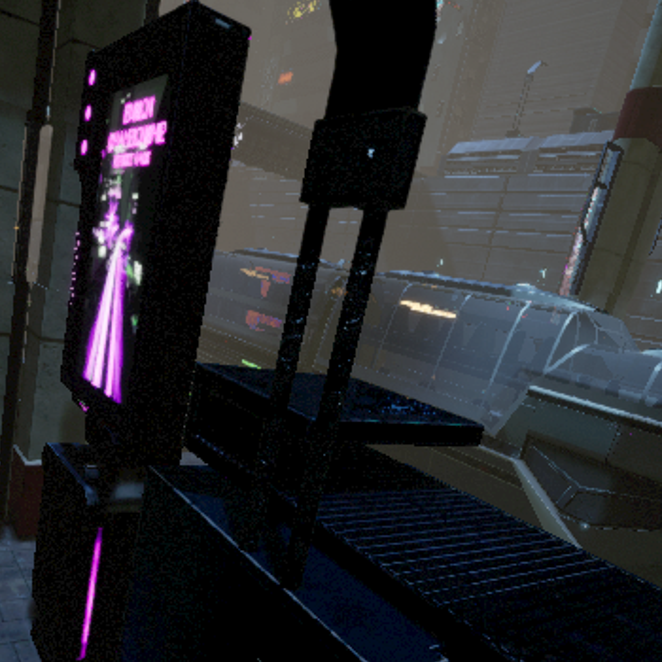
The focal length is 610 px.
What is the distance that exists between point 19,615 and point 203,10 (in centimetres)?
638

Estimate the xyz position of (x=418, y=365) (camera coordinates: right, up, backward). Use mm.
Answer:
(5127, -2451, -37512)

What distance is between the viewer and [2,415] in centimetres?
805

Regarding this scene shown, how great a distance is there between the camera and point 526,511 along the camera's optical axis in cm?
1176

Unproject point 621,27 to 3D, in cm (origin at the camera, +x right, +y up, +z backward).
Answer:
(1810, 1864, -4484)

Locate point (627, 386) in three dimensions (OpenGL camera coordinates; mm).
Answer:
(12867, -2778, -28199)

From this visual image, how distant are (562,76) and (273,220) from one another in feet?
72.8

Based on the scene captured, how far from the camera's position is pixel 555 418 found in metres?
11.6

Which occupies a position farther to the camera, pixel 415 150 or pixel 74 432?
pixel 74 432

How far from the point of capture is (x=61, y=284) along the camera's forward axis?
25.9 ft

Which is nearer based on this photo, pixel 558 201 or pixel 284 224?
pixel 558 201

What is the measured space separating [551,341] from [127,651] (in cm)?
1292

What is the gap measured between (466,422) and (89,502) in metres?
3.52

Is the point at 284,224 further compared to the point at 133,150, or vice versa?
the point at 284,224

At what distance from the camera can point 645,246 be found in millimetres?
17052

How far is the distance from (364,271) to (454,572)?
1.08m

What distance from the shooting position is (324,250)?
45.8 meters

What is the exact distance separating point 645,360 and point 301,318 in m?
29.3

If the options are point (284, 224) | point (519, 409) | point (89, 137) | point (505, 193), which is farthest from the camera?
point (284, 224)

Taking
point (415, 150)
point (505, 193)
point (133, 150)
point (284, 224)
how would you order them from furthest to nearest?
point (284, 224), point (505, 193), point (133, 150), point (415, 150)

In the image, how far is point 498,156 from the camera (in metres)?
36.0

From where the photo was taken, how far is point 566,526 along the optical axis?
11132 mm

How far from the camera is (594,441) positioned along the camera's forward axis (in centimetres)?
1098
